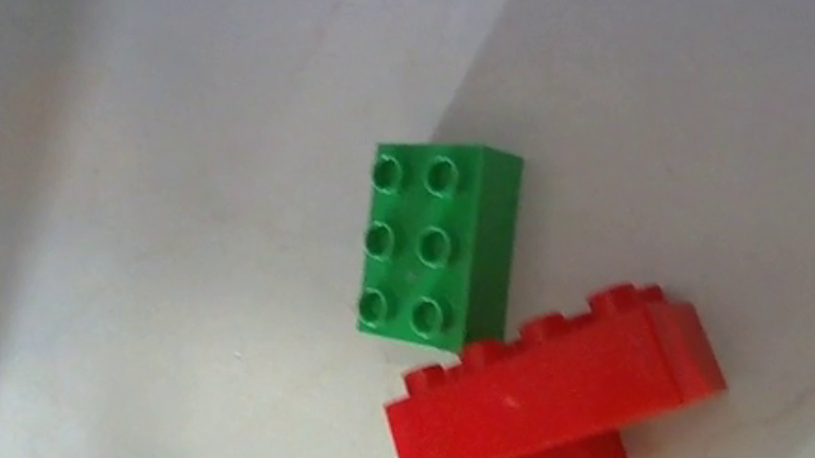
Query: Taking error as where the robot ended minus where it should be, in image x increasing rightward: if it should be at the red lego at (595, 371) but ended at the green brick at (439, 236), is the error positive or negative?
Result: negative
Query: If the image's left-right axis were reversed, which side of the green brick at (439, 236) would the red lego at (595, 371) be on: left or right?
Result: left
